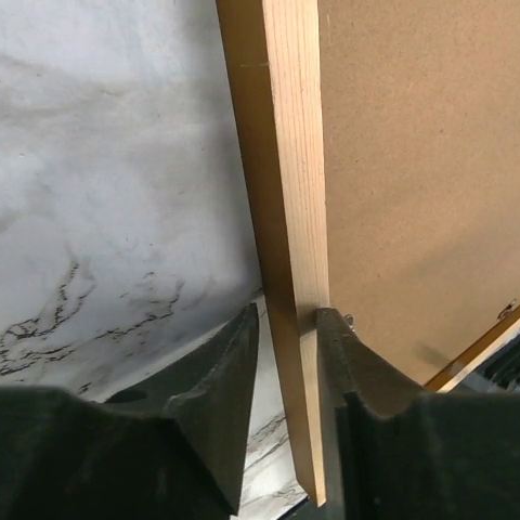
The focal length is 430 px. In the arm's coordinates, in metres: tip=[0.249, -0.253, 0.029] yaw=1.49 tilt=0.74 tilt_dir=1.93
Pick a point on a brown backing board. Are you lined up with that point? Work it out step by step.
Brown backing board: at (477, 118)
Going straight down, the gripper lands at: (290, 318)
Gap right in the picture ≈ 0.101 m
Gap up in the picture ≈ 0.051 m
Picture right, in the arm's axes = (cos(yaw), sin(yaw)) = (cos(1.49), sin(1.49)) = (0.081, 0.997)
Picture up, in the arm's axes = (-sin(yaw), cos(yaw)) = (-0.997, 0.081)
Move = gap right × picture right + gap up × picture up = 0.101 × (0.081, 0.997) + 0.051 × (-0.997, 0.081) = (-0.043, 0.105) m
New position = tip + move = (0.249, -0.253) + (-0.043, 0.105) = (0.206, -0.148) m
Length of the move = √((-0.043)² + 0.105²) = 0.113 m
Lined up (within 0.02 m)? 0.113 ≥ 0.02, so no
